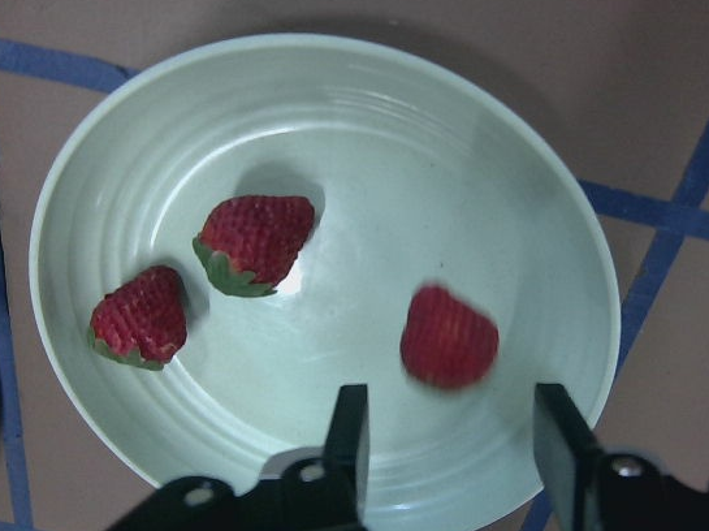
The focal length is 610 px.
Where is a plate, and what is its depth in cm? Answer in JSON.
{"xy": [429, 184], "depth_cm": 19.8}
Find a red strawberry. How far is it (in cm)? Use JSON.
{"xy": [449, 340], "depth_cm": 21.2}
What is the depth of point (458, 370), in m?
0.216
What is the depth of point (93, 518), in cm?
29.8
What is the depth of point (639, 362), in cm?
22.9
